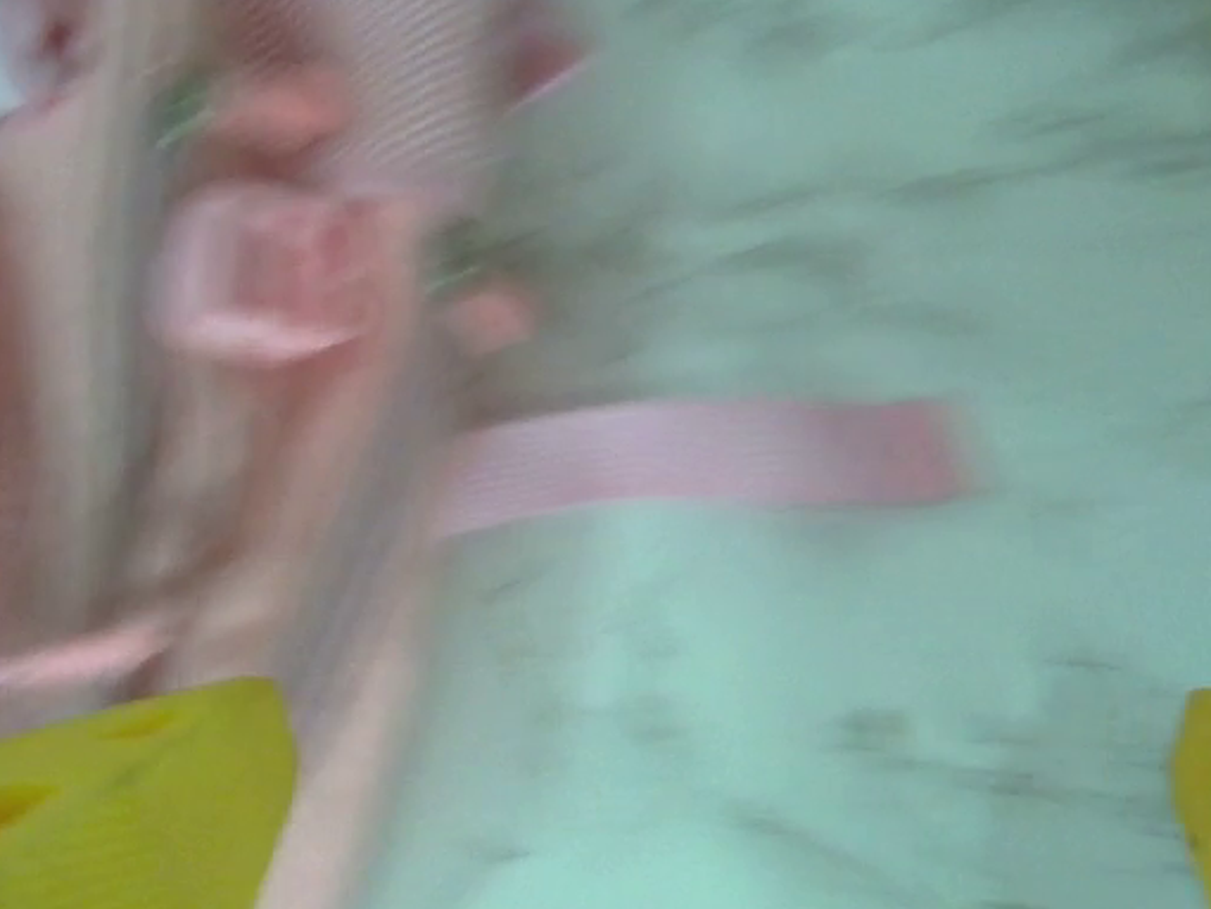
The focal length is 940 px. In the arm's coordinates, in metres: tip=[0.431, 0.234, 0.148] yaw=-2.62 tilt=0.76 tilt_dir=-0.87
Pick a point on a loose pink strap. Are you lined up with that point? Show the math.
Loose pink strap: pixel (706, 452)
Going straight down, the gripper lands at: (837, 706)
Offset right in the image ≈ -0.031 m
Offset up in the image ≈ 0.062 m
Image right, in the arm's axes = (cos(yaw), sin(yaw)) = (cos(-2.62), sin(-2.62)) = (-0.867, -0.498)
Image up, in the arm's axes = (-sin(yaw), cos(yaw)) = (0.498, -0.867)
Move = offset right × image right + offset up × image up = -0.031 × (-0.867, -0.498) + 0.062 × (0.498, -0.867) = (0.058, -0.038) m
Goal = tip + move = (0.431, 0.234) + (0.058, -0.038) = (0.489, 0.196) m
Distance to move = √(0.058² + (-0.038)²) = 0.069 m
Lined up (within 0.02 m)? 0.069 ≥ 0.02, so no
